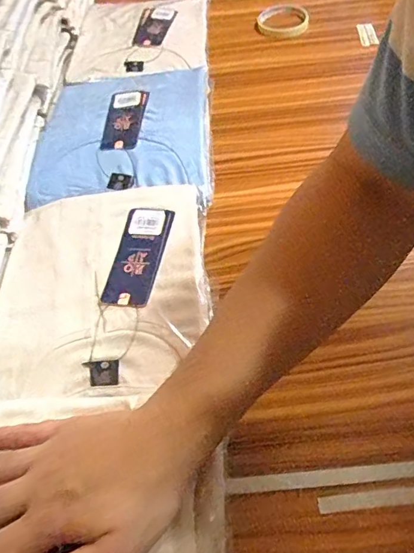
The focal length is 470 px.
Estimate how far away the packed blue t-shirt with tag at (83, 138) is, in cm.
61.2
